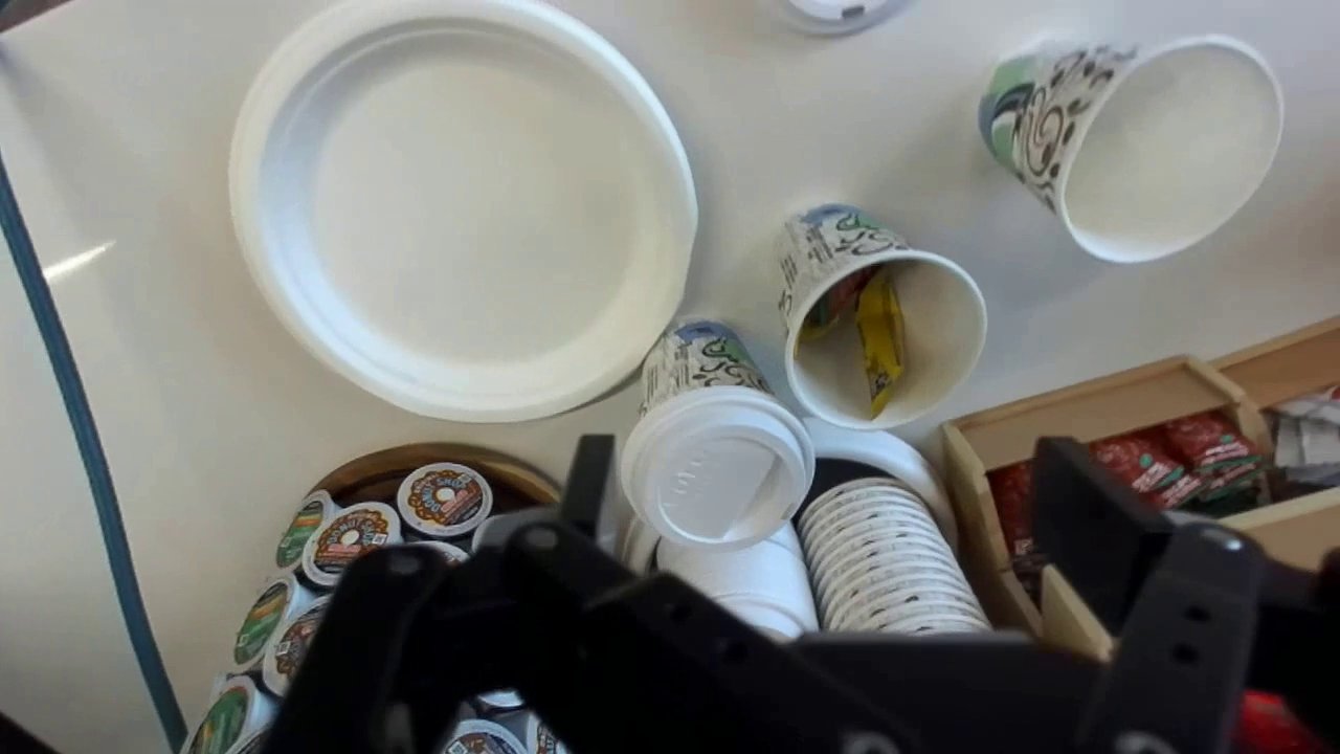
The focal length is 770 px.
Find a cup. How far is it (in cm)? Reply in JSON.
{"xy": [1133, 129], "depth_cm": 35.1}
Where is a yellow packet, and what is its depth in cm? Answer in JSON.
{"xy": [876, 305], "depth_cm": 38.7}
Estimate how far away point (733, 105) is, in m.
0.385
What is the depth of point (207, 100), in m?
0.359
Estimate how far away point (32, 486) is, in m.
0.454
